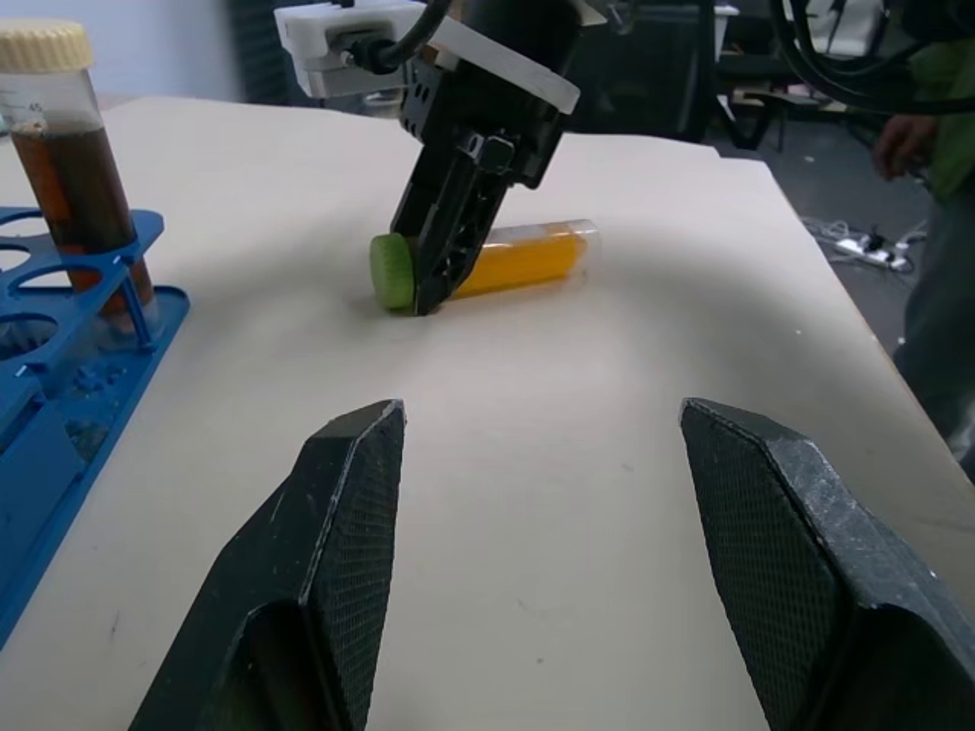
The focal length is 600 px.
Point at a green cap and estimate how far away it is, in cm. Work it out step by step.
Position in the image: (392, 274)
Opposite edges: (390, 233), (395, 312)
Size in the image = √((395 − 390)² + (312 − 233)²) = 79 px
Actual size ≈ 3.5 cm
Distance from the camera = focal length × actual size / size in the image = 600 × 3.5 / 79 = 26.6 cm
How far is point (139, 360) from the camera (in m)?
0.234
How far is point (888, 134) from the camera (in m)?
0.652
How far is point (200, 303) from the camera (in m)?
0.279
